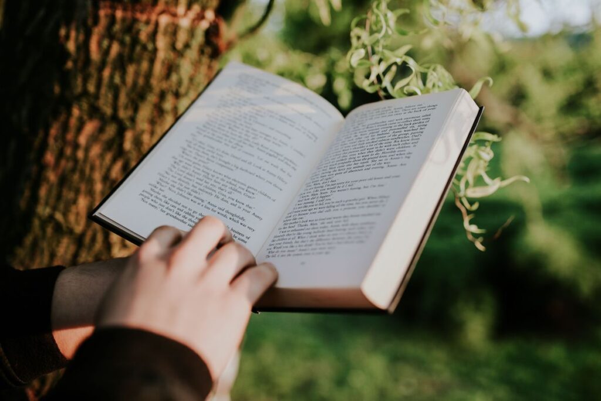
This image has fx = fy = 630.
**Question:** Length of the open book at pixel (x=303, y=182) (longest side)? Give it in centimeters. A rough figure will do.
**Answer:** 25

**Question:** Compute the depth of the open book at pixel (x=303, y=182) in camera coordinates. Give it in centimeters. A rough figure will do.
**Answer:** 52

